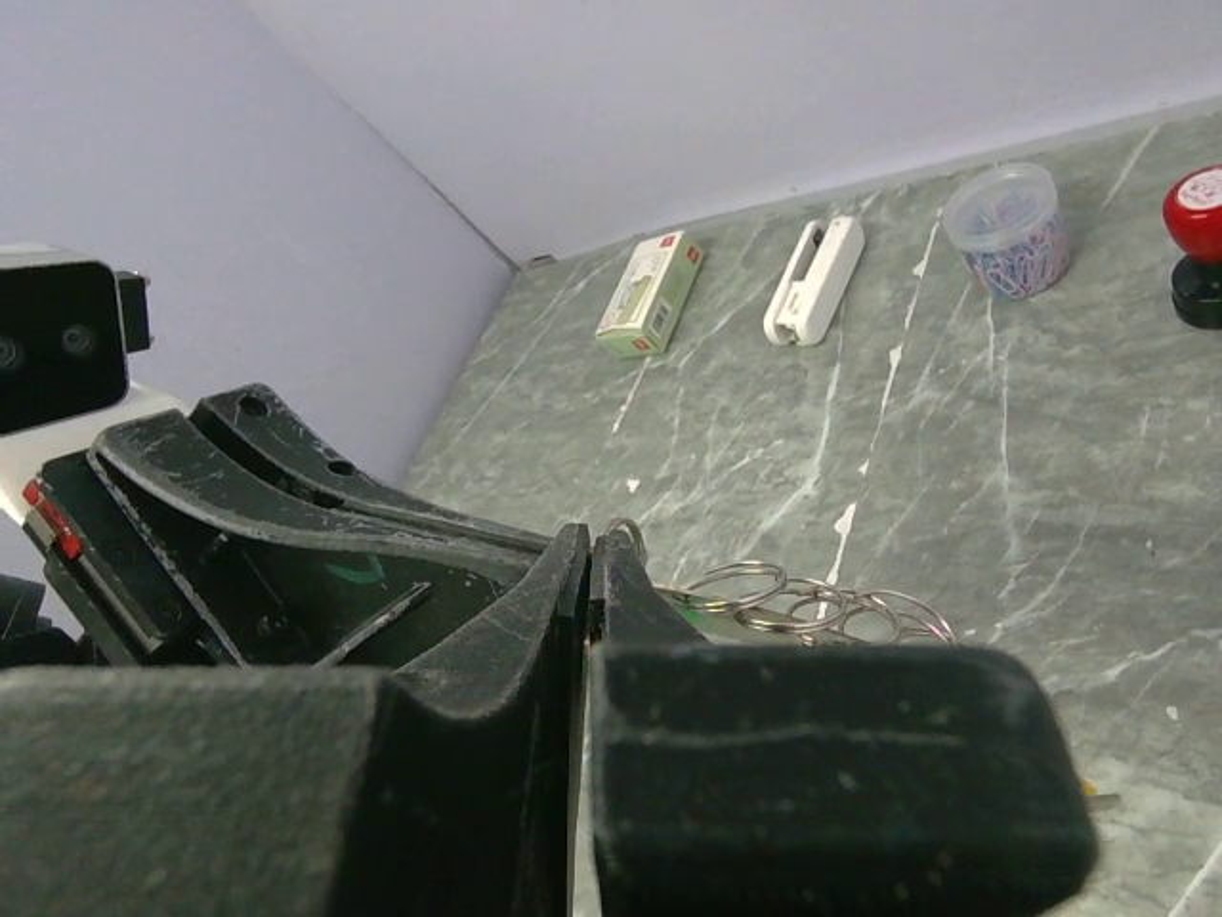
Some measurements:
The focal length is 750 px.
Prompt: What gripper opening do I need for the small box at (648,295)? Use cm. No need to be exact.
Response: about 6 cm

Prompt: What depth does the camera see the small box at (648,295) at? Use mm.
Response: about 624 mm

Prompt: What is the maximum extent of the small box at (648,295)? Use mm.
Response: about 120 mm

